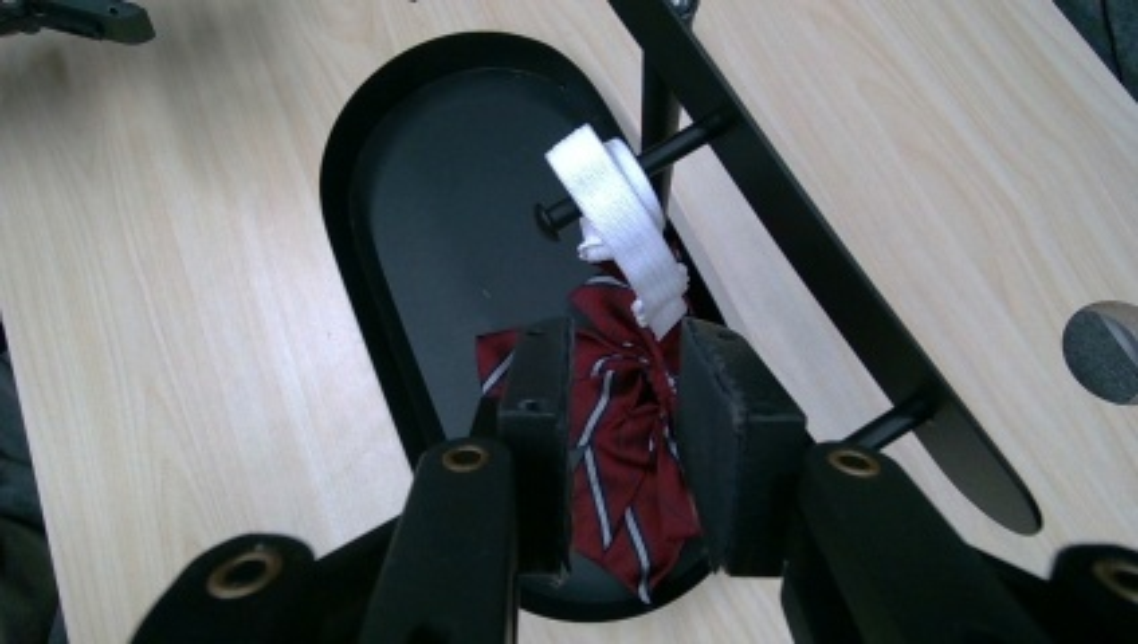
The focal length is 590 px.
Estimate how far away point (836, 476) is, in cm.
6.6
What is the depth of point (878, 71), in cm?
31.7
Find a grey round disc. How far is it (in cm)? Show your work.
Position in the image: (1107, 352)
Opposite edges: (1100, 301), (1100, 398)
Apparent size = 398 - 301 = 97 px
Real size ≈ 4.7 cm
Distance = focal length * real size / apparent size = 590 * 4.7 / 97 = 28.6 cm
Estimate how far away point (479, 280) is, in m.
0.306
